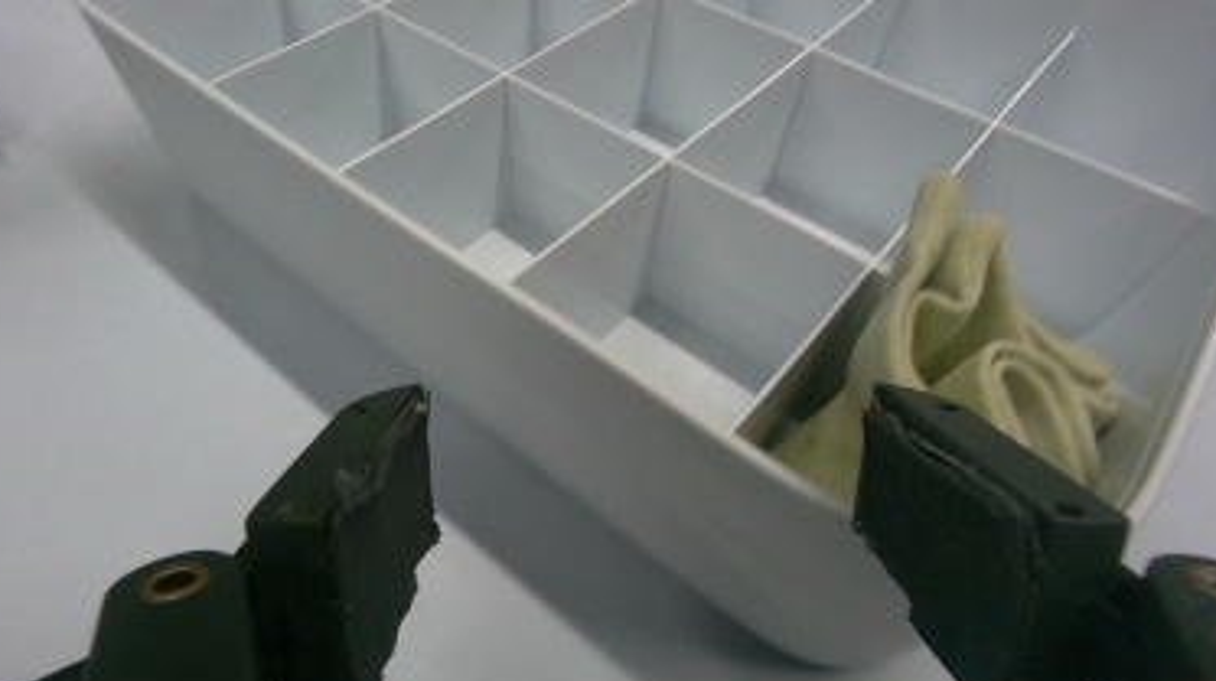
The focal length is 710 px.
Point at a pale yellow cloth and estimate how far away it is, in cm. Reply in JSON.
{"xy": [953, 340], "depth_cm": 13.9}
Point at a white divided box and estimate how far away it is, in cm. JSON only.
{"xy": [585, 187], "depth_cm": 22.2}
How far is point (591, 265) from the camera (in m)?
0.192
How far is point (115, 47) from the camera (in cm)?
19.6
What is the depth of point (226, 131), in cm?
17.8
